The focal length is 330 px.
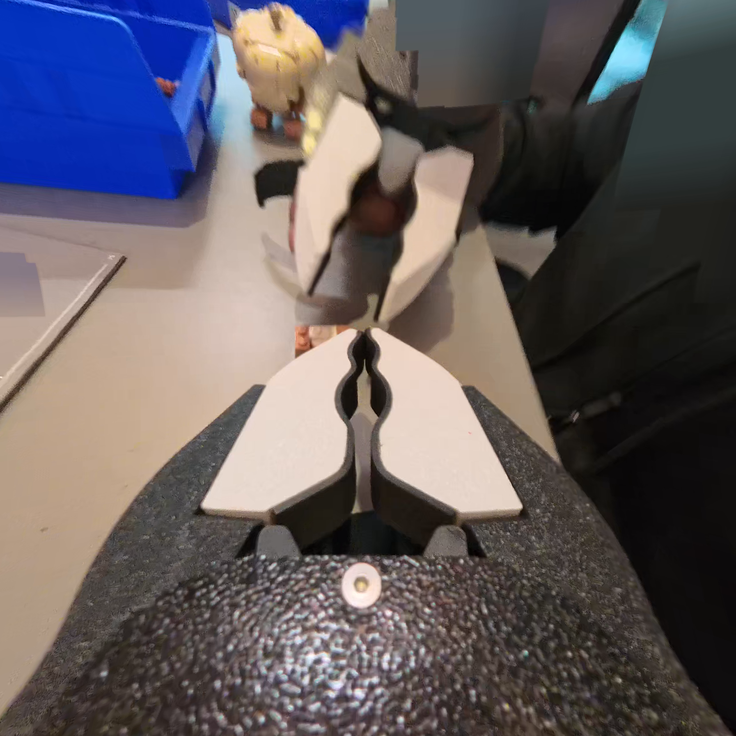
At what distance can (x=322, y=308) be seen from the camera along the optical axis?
221mm

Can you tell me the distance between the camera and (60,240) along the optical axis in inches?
8.00

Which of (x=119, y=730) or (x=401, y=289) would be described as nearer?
(x=119, y=730)

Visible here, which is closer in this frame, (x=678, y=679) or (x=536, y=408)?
(x=678, y=679)

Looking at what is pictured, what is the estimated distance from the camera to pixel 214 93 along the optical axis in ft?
0.933

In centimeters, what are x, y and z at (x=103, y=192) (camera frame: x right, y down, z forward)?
(-19.0, -12.7, 23.3)

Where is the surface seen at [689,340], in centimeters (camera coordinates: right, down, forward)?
(17.4, -1.6, 18.0)

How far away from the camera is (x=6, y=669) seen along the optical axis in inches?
4.36

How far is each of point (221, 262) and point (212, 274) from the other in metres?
0.013

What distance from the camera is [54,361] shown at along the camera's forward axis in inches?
6.52

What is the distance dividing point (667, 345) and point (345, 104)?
0.217m

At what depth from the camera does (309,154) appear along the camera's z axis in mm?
150

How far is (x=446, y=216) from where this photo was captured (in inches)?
6.27

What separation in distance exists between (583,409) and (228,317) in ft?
0.788

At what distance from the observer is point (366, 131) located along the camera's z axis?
15.5 cm

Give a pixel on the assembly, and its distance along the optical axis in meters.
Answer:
(309, 337), 0.188 meters

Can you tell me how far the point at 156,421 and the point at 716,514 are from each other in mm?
274
